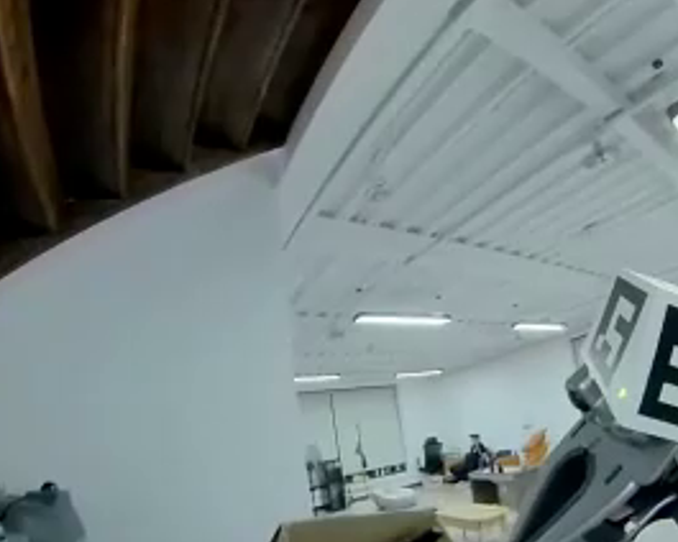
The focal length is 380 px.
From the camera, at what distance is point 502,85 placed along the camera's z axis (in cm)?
179.7

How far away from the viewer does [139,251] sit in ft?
4.84

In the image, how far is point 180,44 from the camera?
1.09 metres

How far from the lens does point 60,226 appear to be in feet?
4.27

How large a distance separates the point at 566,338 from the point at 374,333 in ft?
9.59

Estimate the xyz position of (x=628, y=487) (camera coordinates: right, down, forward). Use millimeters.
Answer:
(137, 98, 133)

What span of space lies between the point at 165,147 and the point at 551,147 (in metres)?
2.06

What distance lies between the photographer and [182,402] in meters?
1.38

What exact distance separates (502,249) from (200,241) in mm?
2712

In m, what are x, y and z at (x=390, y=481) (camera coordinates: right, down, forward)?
(0.678, 2.978, 4.892)

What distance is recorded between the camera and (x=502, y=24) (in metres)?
1.26

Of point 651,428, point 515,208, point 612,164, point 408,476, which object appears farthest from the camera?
point 408,476

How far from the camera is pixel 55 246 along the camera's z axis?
1303 millimetres

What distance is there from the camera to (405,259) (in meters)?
3.31

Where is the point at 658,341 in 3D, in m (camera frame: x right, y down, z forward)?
(0.134, 0.024, 0.129)

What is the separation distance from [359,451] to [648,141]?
4742mm

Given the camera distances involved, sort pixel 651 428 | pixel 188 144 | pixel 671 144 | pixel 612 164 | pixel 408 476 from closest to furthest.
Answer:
pixel 651 428
pixel 188 144
pixel 671 144
pixel 612 164
pixel 408 476

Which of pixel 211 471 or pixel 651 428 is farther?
pixel 211 471

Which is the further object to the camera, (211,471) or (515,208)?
(515,208)

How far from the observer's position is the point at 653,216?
9.042 ft

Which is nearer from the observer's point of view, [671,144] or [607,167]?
[671,144]

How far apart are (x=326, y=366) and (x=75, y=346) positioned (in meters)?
3.68

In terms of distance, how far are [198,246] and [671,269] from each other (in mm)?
5032
